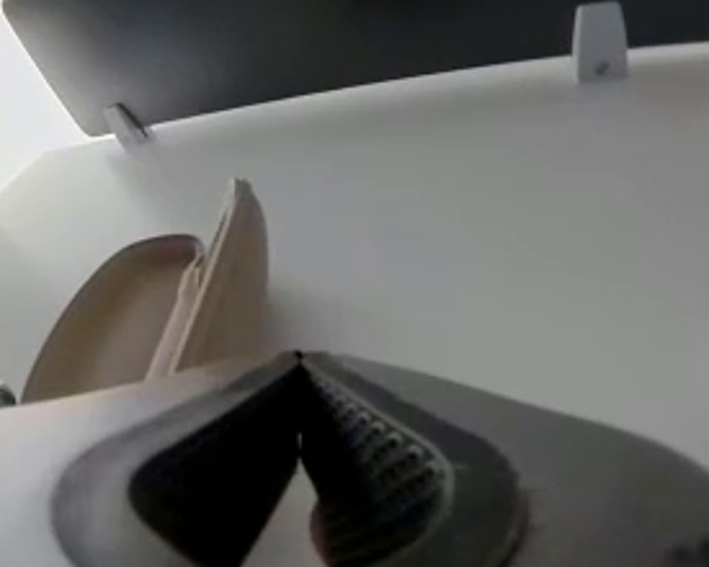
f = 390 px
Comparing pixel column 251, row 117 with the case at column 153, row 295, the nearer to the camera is the case at column 153, row 295.
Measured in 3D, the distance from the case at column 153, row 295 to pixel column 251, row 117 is 23 centimetres.
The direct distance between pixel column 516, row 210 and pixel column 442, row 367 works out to 10 centimetres.
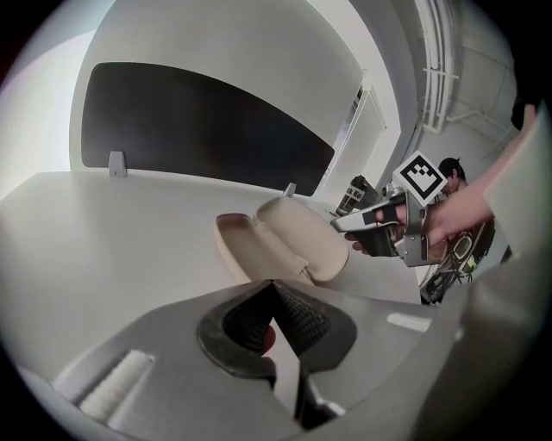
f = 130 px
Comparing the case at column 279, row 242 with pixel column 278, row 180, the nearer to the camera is the case at column 279, row 242.
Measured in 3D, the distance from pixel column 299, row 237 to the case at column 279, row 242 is 4 centimetres.
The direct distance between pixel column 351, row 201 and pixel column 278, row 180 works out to 37 centimetres.
